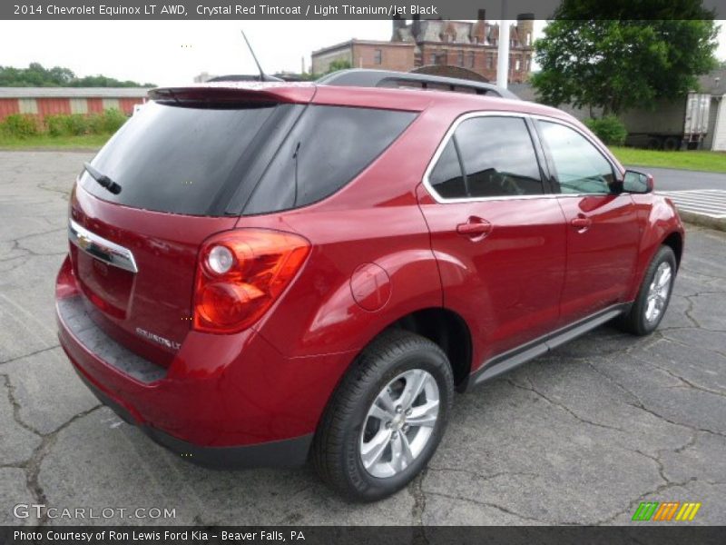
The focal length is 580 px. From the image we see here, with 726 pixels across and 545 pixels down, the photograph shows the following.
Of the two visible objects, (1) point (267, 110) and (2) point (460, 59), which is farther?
(2) point (460, 59)

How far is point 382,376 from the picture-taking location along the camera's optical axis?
2.25m

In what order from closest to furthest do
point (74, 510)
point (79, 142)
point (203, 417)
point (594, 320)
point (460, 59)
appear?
point (203, 417) < point (74, 510) < point (594, 320) < point (79, 142) < point (460, 59)

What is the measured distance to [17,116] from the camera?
81.9 ft

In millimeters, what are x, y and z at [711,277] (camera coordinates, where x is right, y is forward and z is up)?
(3639, 6047, -52)

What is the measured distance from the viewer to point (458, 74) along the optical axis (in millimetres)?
5703

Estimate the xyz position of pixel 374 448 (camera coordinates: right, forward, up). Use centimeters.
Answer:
(5, 241, -73)

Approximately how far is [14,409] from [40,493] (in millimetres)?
840

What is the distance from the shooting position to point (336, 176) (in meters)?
2.19

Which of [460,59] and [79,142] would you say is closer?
[79,142]

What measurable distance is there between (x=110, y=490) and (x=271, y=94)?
180cm

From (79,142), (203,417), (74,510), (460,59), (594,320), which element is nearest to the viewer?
(203,417)

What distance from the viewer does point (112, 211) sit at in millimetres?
2289

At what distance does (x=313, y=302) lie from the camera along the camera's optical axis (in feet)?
6.62

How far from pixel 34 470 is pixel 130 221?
51.3 inches

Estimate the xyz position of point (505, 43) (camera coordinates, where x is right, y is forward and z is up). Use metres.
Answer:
(2.70, 10.97, 4.34)

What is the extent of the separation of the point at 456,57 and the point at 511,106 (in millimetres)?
82091

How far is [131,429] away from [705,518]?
2.67 metres

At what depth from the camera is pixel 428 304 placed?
2.38 meters

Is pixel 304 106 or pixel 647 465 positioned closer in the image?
pixel 304 106

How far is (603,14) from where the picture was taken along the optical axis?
37188mm

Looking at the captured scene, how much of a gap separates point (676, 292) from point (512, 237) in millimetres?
3589

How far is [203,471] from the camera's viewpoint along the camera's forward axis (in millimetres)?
2646
